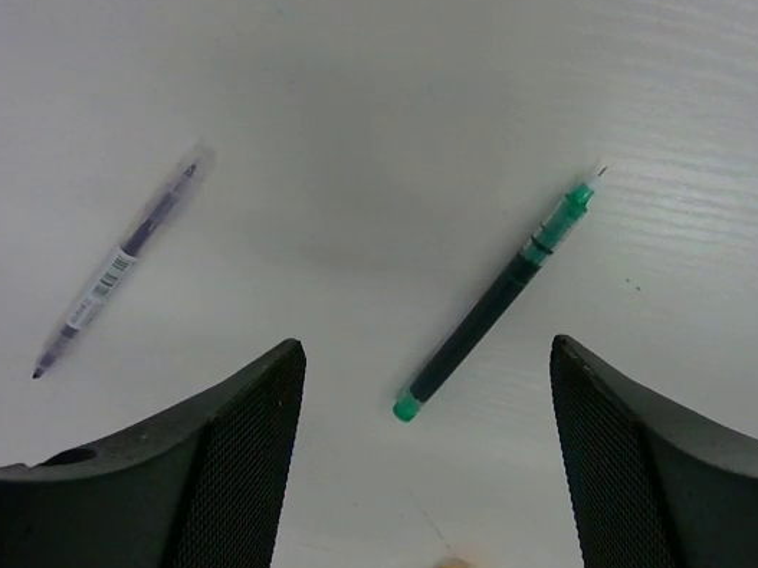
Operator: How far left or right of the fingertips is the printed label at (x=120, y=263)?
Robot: 11.9 cm left or so.
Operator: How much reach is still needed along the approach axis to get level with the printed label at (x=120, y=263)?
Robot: 6.3 cm more.
